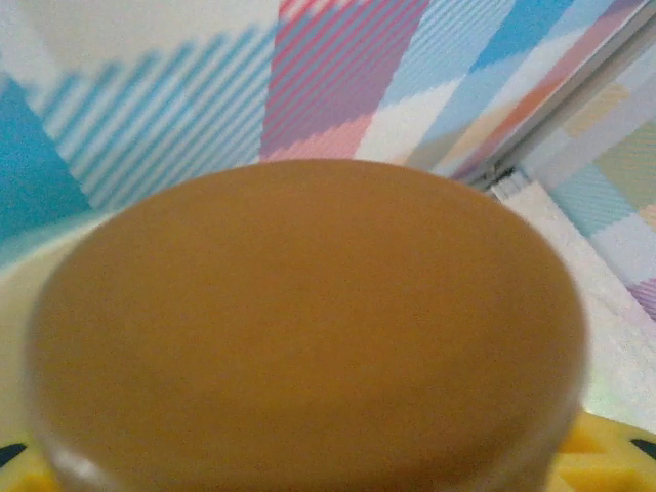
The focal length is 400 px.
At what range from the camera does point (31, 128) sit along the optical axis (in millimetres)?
128

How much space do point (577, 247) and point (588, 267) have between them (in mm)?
31

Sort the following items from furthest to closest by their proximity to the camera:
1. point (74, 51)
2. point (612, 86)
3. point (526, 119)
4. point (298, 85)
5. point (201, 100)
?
point (526, 119) → point (612, 86) → point (298, 85) → point (201, 100) → point (74, 51)

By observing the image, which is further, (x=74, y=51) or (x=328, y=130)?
(x=328, y=130)

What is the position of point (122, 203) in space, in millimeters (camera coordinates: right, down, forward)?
(-94, -21, 189)

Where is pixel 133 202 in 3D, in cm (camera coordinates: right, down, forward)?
(-9.1, -2.2, 19.3)

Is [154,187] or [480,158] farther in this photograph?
[480,158]

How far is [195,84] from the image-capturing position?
0.151 meters

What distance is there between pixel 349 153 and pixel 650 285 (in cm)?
51.5

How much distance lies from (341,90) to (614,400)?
0.527 metres

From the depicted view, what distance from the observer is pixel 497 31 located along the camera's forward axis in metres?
0.260

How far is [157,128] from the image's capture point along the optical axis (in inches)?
6.29

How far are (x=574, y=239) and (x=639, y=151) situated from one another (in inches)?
5.65

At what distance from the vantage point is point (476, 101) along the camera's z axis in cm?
36.0

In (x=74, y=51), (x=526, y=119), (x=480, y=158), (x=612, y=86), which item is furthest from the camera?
(x=480, y=158)

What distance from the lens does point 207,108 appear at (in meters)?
0.166

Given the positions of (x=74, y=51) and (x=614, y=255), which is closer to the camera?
(x=74, y=51)

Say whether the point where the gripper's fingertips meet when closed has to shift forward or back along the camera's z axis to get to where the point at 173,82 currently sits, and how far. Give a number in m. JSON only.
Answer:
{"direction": "forward", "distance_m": 0.052}

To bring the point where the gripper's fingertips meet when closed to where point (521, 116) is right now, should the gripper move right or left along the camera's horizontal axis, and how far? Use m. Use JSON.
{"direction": "right", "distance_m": 0.257}

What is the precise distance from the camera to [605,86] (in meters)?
0.484

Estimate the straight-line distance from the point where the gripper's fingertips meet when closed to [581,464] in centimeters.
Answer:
5.1

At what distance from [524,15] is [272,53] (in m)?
0.200

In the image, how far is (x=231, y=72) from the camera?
15.6 cm

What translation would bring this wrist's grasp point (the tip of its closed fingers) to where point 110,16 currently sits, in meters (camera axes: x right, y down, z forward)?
(-0.060, -0.100, 0.019)

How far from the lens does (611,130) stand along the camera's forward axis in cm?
50.4

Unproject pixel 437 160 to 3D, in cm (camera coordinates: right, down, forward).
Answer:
(13.1, -9.9, 45.8)

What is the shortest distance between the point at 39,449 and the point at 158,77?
12.0 cm
